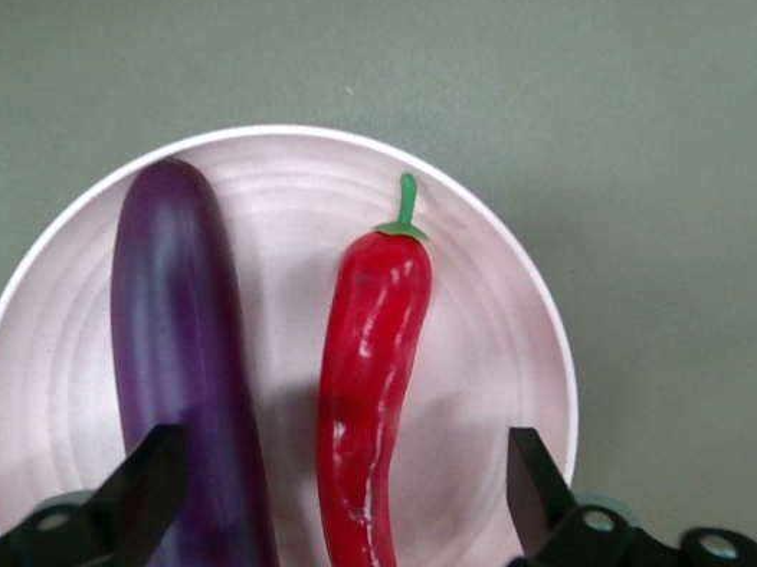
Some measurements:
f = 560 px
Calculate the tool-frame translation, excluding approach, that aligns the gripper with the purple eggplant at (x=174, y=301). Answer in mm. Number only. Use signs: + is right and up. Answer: [-52, 40]
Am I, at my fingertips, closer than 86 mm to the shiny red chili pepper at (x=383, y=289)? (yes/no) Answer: yes
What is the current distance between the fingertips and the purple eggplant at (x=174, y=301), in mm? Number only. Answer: 66
